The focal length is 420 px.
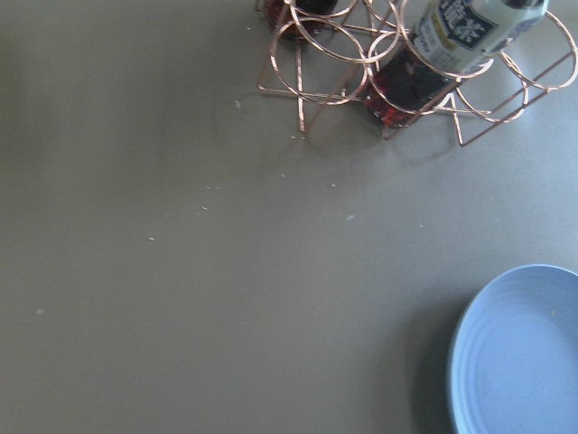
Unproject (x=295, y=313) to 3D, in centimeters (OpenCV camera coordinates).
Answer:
(0.5, 7.9, 35.5)

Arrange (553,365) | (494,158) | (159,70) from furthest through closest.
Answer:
(494,158) → (553,365) → (159,70)

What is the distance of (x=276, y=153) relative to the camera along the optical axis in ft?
1.280

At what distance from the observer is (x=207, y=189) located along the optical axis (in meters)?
0.363

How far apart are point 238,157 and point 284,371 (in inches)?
7.37

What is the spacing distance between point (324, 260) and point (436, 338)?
126 mm

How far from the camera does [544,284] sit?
413mm

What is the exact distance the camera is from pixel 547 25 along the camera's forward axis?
1.798 ft

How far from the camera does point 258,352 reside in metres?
0.338

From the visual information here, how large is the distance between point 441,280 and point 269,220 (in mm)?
175

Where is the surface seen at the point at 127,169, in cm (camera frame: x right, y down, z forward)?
(-13.4, -4.1, 34.9)

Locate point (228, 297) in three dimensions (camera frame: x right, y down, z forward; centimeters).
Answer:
(-4.9, 6.4, 34.3)

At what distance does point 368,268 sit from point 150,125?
0.231 metres

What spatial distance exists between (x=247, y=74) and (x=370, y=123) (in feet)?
0.435

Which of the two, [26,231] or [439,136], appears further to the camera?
[439,136]

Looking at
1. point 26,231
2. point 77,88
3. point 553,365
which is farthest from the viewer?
point 553,365

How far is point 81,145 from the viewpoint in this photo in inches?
13.53

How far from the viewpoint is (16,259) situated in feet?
1.013

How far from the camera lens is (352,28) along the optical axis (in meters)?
0.453

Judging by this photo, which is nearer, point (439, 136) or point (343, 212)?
point (343, 212)

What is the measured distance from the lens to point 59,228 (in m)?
0.323

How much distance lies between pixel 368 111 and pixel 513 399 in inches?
12.04

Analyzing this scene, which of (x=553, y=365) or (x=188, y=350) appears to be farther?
(x=553, y=365)
